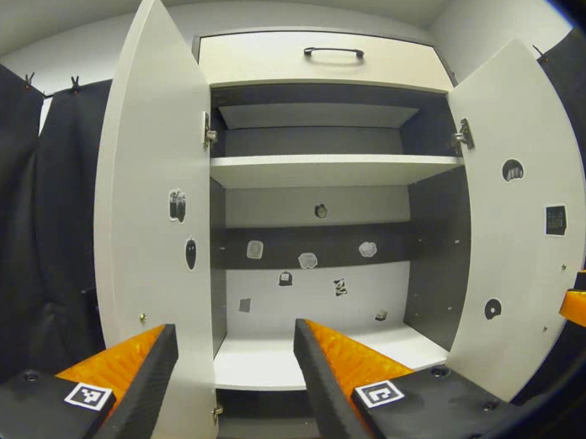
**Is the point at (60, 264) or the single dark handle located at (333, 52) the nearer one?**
The single dark handle located at (333, 52) is in front.

